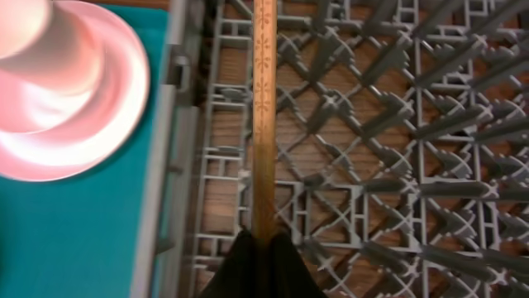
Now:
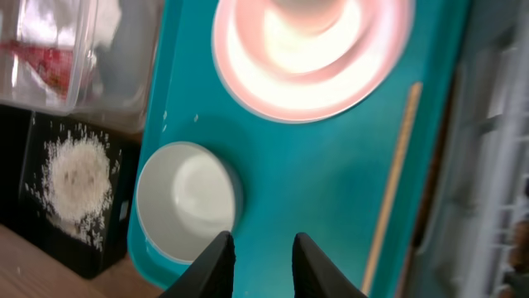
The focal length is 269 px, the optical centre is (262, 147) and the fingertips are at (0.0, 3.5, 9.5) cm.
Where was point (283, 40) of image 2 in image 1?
[40, 98]
